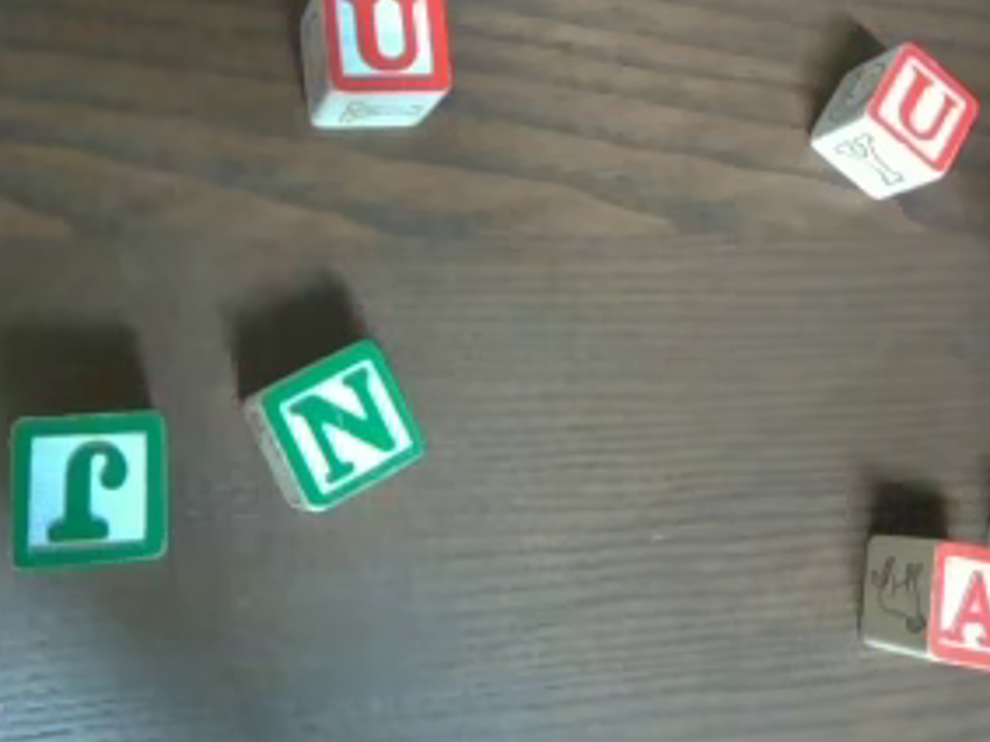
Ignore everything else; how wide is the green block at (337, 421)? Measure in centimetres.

3.1 centimetres.

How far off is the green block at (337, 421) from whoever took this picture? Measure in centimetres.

25.2 centimetres.

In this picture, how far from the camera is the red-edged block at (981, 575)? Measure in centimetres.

30.0 centimetres.

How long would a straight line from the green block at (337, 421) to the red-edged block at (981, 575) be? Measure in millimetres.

177 millimetres.

